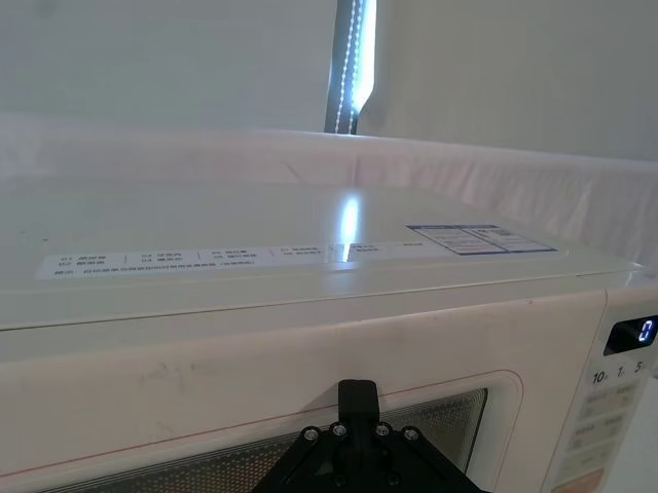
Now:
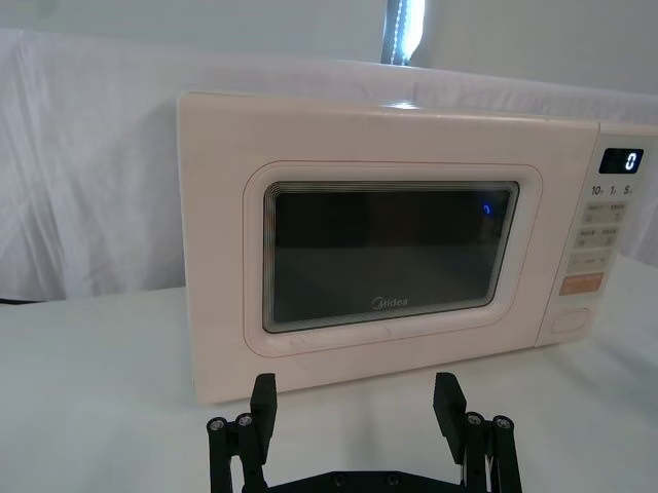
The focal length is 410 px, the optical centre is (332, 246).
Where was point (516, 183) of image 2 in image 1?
[483, 388]
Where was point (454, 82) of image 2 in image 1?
[407, 154]
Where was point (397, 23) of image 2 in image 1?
[344, 73]
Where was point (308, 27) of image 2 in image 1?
[236, 75]
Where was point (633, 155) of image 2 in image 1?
[649, 323]
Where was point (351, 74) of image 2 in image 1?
[273, 148]
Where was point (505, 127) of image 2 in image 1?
[464, 326]
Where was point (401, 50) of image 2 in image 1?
[349, 104]
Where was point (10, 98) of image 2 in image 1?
out of view
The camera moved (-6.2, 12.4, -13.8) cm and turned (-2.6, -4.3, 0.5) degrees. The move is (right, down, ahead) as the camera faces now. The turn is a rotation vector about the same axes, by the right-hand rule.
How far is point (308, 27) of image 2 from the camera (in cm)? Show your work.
Same point in image 1: (236, 75)
Lens distortion: small
With the camera's turn undone = (236, 75) rotated by (2.6, 4.3, -0.5) degrees = (265, 56)
Disparity in x = 265 - 308 = -43 px
Pixels from centre = 265 - 332 = -67 px
Depth = (focal length * move right - pixels from centre * move ahead) / disparity = (410 * (-6.2) - (-67) * (-13.8)) / (-43) = (-2542 - 924.6) / (-43) = -3466.6 / (-43) = 80.6 cm
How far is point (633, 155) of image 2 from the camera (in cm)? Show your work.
Same point in image 1: (649, 323)
Lens distortion: small
With the camera's turn undone = (649, 323) rotated by (2.6, 4.3, -0.5) degrees = (699, 305)
Disparity in y = 305 - 155 = 150 px
Pixels from centre = 305 - 246 = 59 px
Depth = (focal length * move down - pixels from centre * move ahead) / disparity = (410 * 12.4 - 59 * (-13.8)) / 150 = (5084 - (-814.2)) / 150 = 5898.2 / 150 = 39.3 cm
